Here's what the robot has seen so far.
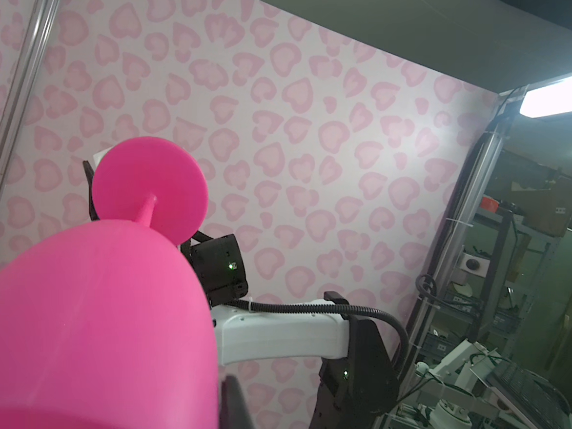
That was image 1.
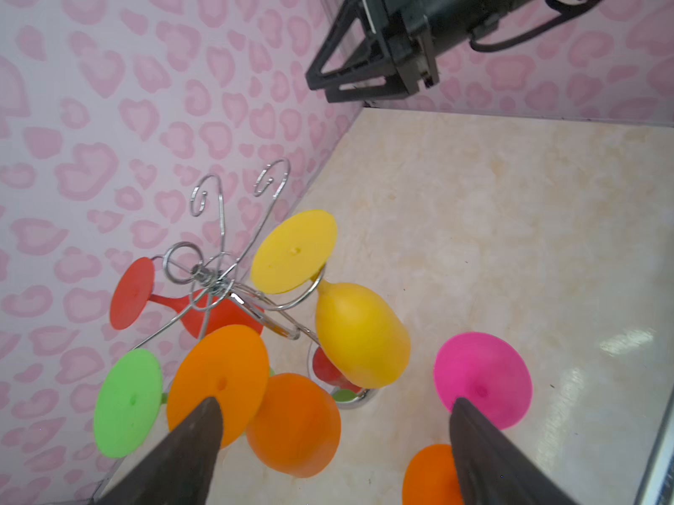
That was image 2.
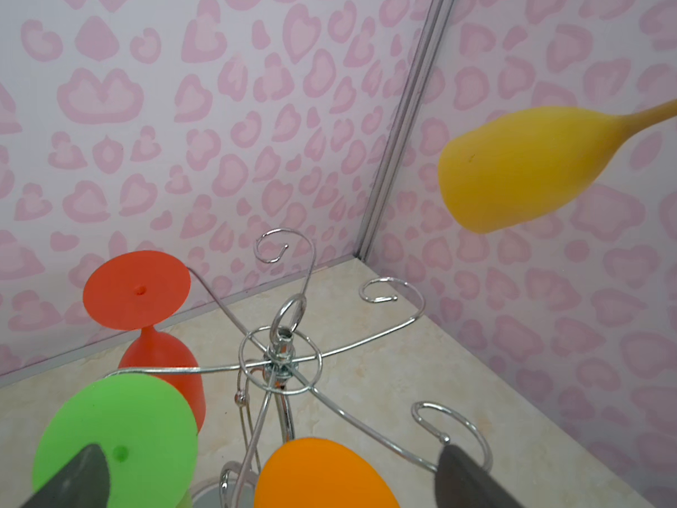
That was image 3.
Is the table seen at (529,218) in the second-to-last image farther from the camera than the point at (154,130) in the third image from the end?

No

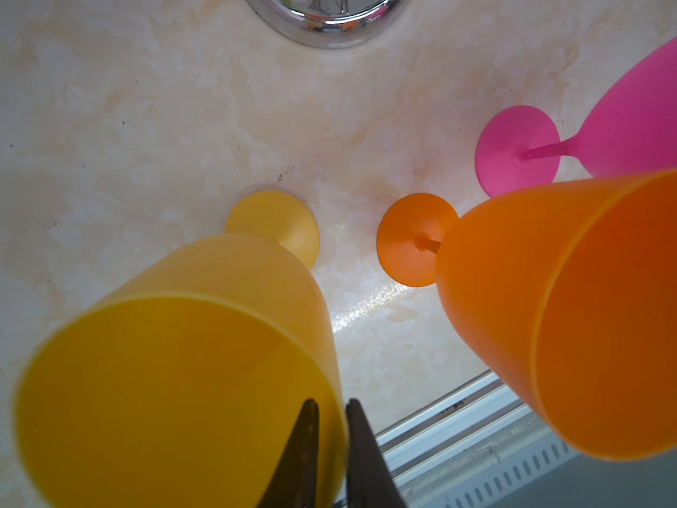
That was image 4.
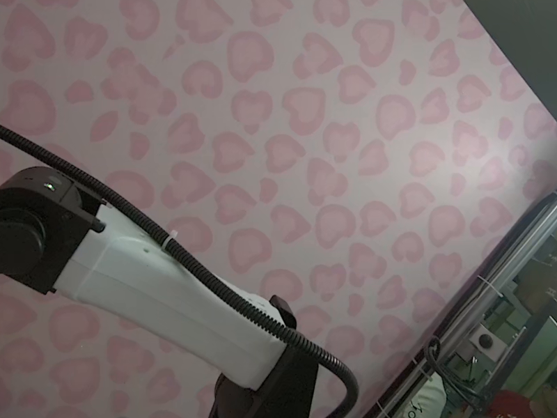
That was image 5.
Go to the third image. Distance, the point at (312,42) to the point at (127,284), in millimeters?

501mm

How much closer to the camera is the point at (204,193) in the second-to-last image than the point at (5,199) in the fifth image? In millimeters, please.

92mm

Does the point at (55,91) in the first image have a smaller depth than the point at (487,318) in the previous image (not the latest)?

No

